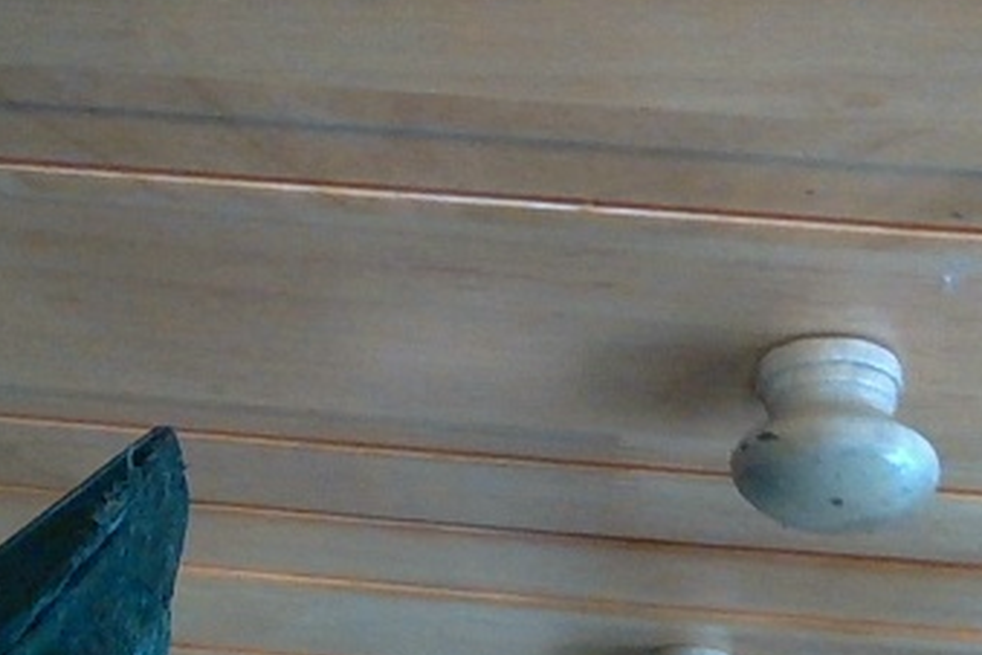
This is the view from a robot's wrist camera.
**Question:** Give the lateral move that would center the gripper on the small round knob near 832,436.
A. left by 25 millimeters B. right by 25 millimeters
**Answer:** B

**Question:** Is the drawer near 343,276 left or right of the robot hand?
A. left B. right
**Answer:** A

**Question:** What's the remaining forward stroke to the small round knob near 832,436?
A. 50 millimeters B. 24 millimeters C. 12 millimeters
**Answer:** B

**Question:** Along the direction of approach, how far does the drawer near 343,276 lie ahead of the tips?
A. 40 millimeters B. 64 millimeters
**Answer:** A

